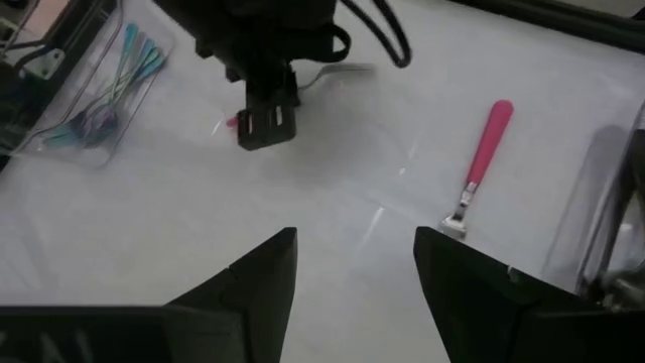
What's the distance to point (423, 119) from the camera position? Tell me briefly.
The distance from the camera to point (423, 119) is 35.5 centimeters.

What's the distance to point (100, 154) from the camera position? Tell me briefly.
The distance from the camera to point (100, 154) is 44.5 centimeters.

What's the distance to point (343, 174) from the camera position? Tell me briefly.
The distance from the camera to point (343, 174) is 36.1 centimeters.

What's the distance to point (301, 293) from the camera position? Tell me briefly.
The distance from the camera to point (301, 293) is 34.0 centimeters.

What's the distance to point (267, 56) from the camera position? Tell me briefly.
The distance from the camera to point (267, 56) is 26.7 centimeters.

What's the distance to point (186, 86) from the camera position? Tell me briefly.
The distance from the camera to point (186, 86) is 44.4 centimeters.

